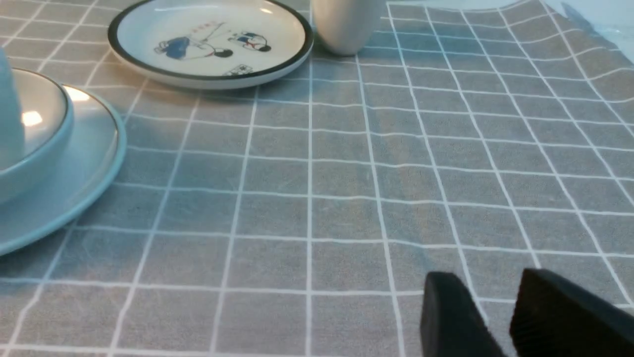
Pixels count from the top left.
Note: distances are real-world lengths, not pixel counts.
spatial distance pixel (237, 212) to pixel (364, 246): 9 centimeters.
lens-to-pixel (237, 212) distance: 30 centimeters.
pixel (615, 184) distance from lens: 36 centimeters.
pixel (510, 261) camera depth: 29 centimeters.
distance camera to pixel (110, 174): 29 centimeters.
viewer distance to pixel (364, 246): 29 centimeters.
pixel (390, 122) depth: 39 centimeters.
